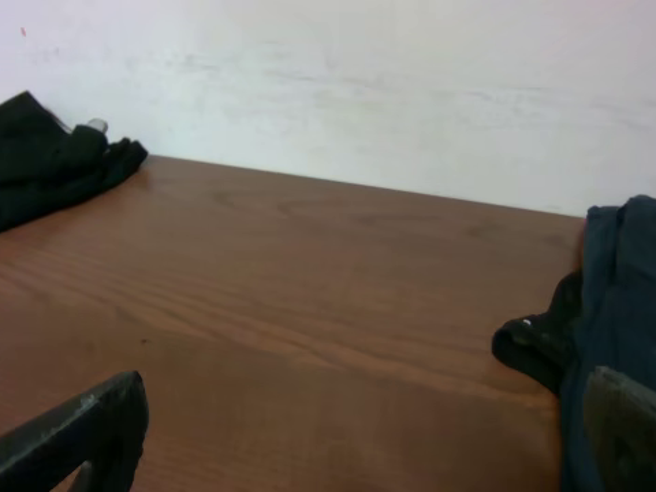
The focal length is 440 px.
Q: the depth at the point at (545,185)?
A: 55.1 cm
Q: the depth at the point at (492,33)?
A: 49.1 cm
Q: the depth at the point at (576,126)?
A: 50.8 cm
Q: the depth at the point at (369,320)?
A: 37.9 cm
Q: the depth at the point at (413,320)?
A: 38.0 cm
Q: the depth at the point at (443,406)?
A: 30.1 cm
